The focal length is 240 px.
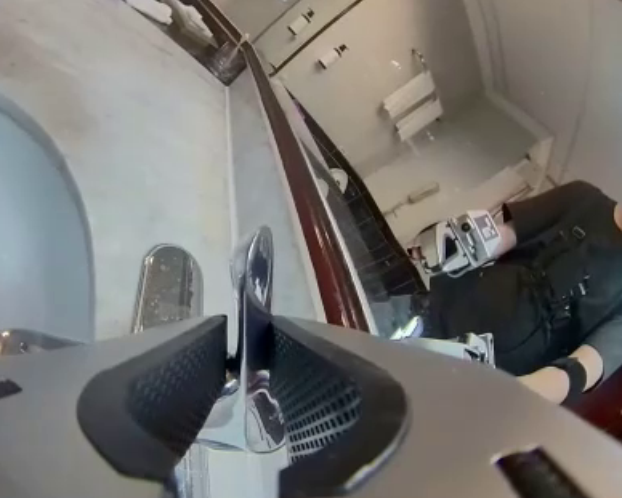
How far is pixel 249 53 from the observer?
0.59 metres

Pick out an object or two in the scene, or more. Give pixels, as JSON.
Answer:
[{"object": "upright chrome faucet lever", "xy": [250, 309]}]

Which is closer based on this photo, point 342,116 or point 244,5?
point 244,5

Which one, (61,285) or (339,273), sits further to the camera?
(339,273)

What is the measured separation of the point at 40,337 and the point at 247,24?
55.21 inches

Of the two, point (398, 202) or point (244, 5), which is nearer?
point (244, 5)

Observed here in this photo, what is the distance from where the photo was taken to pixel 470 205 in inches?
63.09

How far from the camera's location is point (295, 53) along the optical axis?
3.315 feet

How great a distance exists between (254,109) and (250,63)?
0.28 metres

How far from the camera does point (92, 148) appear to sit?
167 millimetres

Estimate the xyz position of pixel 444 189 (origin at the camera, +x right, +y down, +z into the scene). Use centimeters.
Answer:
(92.3, -36.2, 159.3)

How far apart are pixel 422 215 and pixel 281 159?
1548 mm

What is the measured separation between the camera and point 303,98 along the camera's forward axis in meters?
1.24

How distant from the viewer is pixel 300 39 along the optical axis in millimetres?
954

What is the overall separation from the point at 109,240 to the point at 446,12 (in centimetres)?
184.7

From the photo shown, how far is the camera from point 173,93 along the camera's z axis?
0.34 metres

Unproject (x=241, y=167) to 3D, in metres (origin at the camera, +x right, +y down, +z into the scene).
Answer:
(-0.115, -0.137, 0.381)

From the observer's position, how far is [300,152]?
1.039 feet
